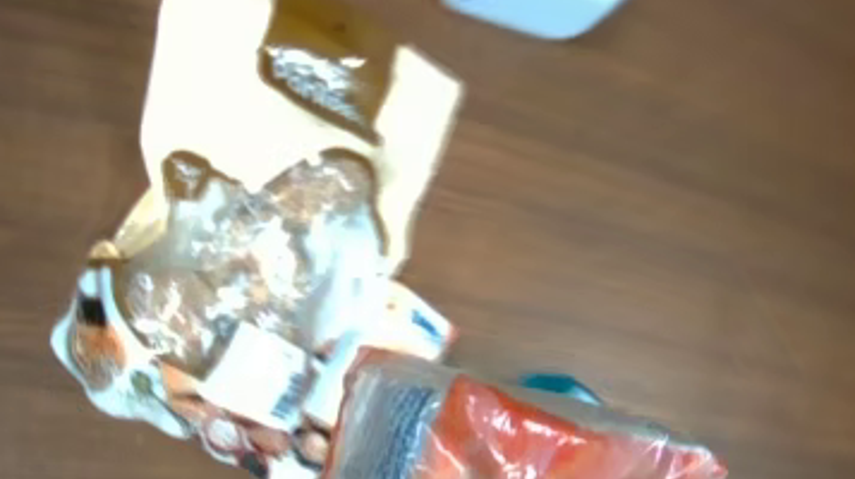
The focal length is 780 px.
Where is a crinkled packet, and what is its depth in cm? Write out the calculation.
Position in the image: (238, 293)
Endpoints: (213, 453), (357, 16)
Apparent span = sqrt((357 - 213)**2 + (453 - 16)**2) = 460 px
Physical span ~ 21.7 cm
Distance from the camera = focal length * physical span / apparent span = 780 * 21.7 / 460 = 36.8 cm
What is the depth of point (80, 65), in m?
0.340
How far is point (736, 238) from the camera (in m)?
0.503
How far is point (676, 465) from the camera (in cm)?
10.9
